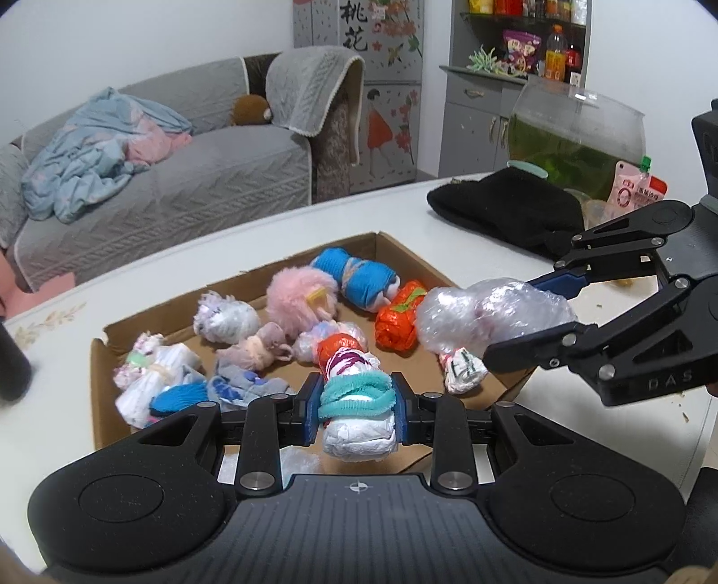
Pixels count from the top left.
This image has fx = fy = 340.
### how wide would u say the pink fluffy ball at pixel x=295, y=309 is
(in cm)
6.7cm.

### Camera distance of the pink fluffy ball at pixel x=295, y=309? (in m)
0.274m.

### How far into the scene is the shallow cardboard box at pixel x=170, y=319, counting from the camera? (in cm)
29.0cm.

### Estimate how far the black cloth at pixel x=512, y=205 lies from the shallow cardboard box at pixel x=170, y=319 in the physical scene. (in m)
0.461m.

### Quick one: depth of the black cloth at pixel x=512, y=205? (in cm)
43.8cm.

